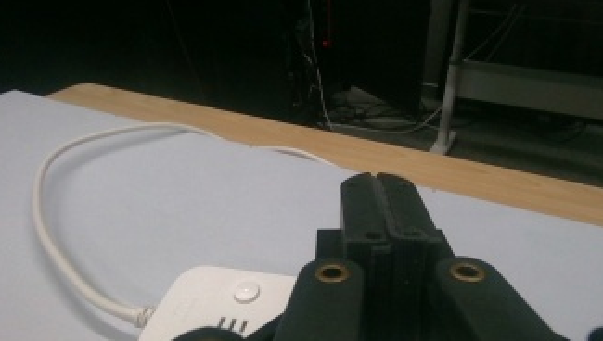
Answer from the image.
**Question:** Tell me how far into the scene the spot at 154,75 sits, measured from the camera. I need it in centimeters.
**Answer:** It's 150.0 cm away.

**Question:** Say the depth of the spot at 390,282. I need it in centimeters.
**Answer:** Roughly 7.6 cm from the viewpoint.

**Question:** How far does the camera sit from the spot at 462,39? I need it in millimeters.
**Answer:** Close to 1506 mm.

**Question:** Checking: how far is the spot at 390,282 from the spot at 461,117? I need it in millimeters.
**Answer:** I get 2073 mm.

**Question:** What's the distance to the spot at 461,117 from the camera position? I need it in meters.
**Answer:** It's 1.975 m away.

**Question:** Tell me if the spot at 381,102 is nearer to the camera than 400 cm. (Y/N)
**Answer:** Y

